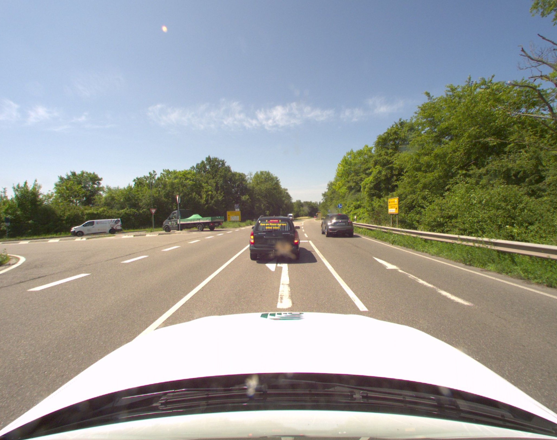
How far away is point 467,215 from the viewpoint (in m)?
10.4

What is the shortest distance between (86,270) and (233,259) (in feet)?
13.7

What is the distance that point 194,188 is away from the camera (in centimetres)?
5968

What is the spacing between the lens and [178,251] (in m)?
11.0

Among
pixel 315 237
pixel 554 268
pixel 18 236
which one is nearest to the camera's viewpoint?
pixel 554 268

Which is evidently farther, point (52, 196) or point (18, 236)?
point (52, 196)

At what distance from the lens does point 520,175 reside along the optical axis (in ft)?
37.3

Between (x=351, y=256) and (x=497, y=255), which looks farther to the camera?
(x=351, y=256)

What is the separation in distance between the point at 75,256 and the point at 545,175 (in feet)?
58.8

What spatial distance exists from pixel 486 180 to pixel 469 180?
1217 mm

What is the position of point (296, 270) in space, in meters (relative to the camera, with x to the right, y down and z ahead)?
(0.48, 1.35, 7.21)

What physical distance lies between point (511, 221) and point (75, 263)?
15.0 m

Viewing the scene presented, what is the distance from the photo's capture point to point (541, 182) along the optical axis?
10501 mm

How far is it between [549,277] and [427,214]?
27.9 ft

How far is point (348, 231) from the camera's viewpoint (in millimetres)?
16115

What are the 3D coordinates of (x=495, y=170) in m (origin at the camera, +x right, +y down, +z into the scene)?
(8.52, -1.91, 10.36)

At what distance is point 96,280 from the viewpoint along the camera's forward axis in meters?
6.26

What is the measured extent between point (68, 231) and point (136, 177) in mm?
16034

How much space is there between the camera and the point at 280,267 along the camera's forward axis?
25.8 ft

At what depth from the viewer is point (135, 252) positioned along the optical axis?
1109 cm

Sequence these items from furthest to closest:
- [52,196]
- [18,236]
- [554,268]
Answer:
[52,196] > [18,236] > [554,268]

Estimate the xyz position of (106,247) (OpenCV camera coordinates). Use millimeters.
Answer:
(-8886, 1385, 13659)

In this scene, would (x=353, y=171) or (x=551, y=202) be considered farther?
(x=353, y=171)
